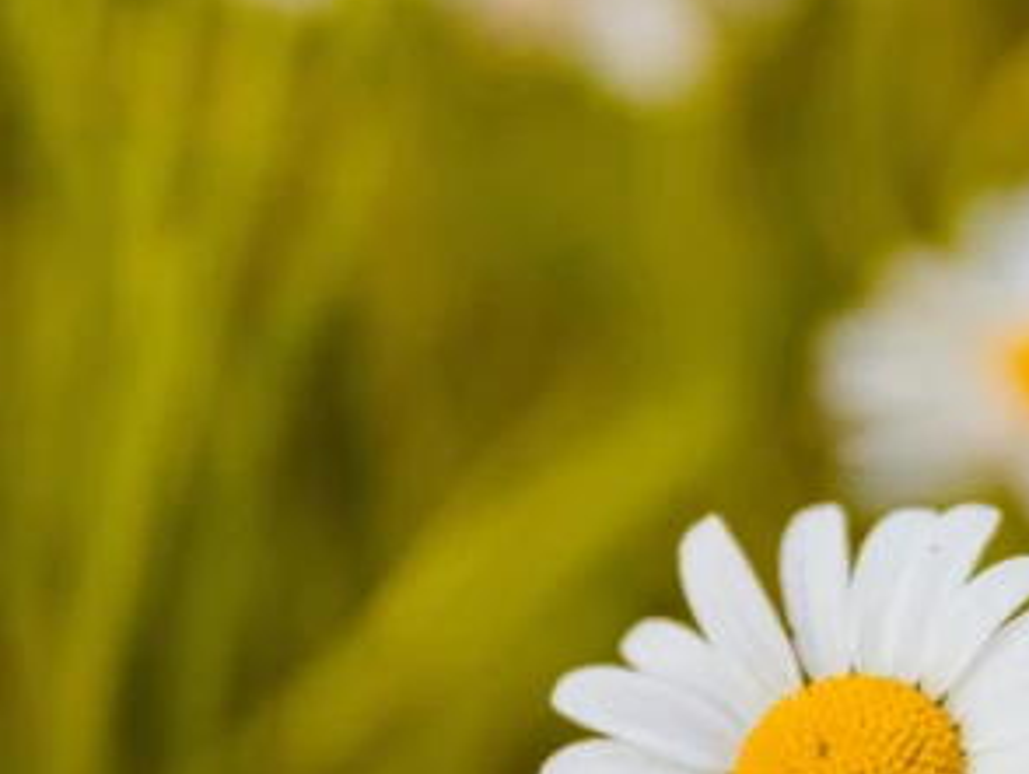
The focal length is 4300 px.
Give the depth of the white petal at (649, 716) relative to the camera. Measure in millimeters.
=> 296 mm or so.
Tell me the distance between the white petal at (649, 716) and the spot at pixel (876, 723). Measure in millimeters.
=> Estimated: 18 mm.
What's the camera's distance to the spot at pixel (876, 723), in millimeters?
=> Estimated at 288 mm.
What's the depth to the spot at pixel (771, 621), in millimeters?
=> The camera is 302 mm from the spot at pixel (771, 621).
